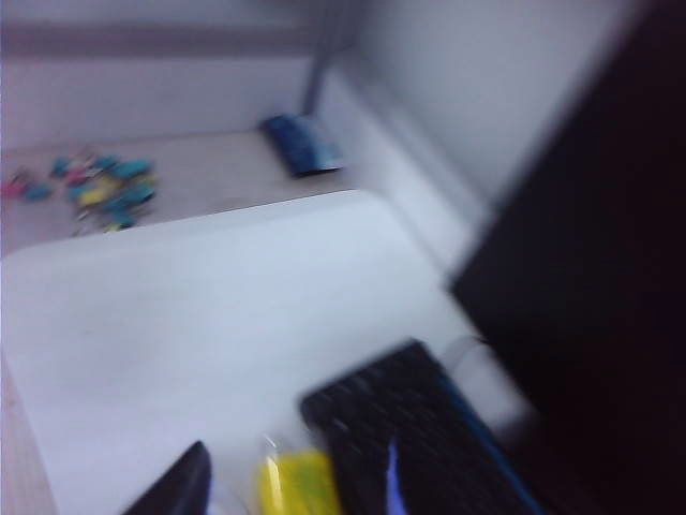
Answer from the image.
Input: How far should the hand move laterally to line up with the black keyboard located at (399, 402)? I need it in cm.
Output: right: 5.0 centimeters
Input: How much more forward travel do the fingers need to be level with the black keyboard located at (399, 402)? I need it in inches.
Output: approx. 10.0 inches
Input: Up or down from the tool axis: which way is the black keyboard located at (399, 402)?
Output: down
